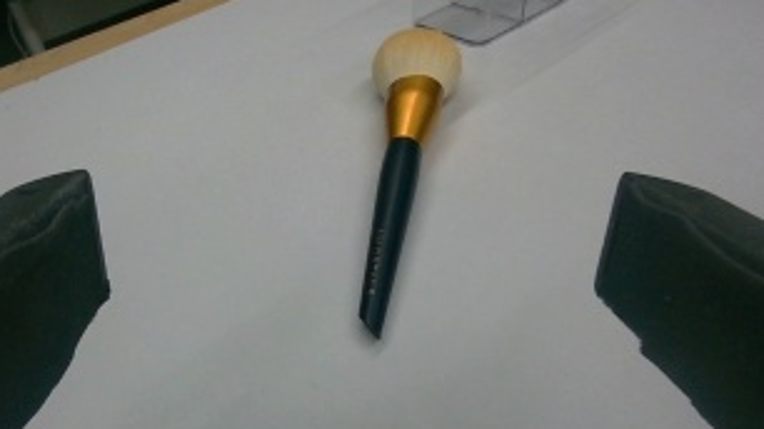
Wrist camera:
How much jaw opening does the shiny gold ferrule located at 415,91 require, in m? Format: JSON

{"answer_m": 0.024}

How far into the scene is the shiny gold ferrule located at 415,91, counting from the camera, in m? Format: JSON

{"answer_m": 0.265}

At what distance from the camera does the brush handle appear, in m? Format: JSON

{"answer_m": 0.234}

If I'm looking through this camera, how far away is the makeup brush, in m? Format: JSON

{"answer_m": 0.277}

